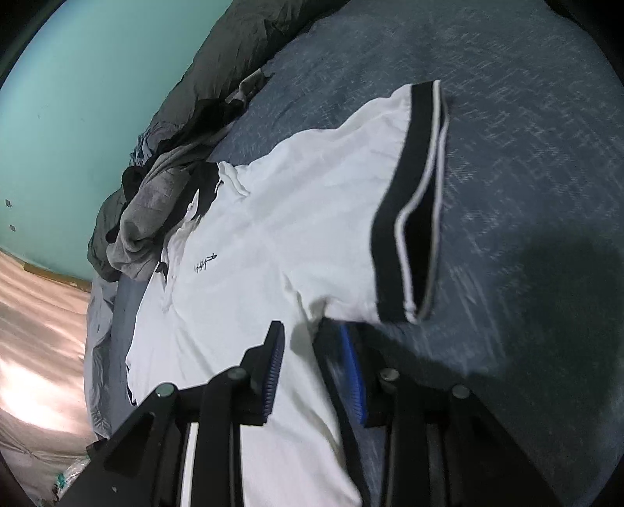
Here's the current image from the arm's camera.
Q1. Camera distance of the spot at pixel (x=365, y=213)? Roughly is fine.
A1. 136 mm.

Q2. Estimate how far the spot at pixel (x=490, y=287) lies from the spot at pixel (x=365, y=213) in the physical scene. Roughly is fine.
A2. 81 mm.

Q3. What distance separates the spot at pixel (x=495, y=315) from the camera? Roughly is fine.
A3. 87 mm.

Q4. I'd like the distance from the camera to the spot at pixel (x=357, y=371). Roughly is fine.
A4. 95 mm.

